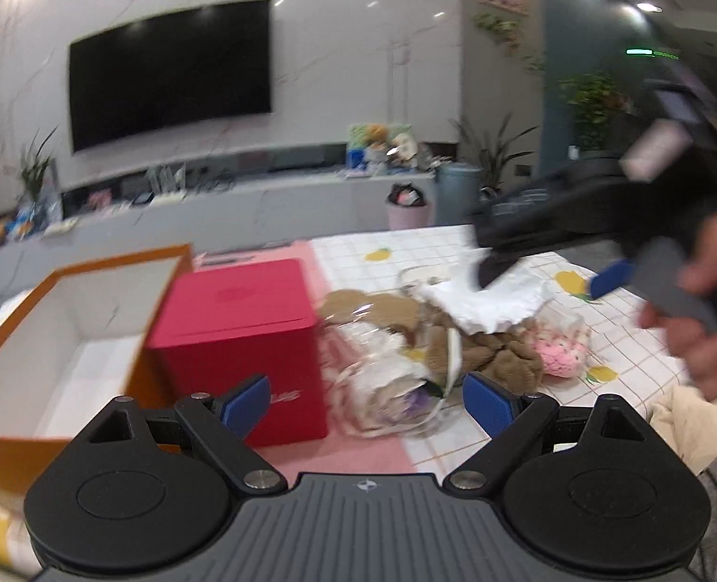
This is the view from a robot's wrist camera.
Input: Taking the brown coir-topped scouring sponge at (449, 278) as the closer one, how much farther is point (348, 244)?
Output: not in view
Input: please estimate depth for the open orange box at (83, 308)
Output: 36.6 centimetres
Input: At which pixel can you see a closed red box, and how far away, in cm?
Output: (242, 337), 21.8 centimetres
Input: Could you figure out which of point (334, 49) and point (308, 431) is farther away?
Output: point (334, 49)
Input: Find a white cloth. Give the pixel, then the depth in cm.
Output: (487, 303), 34.6 centimetres
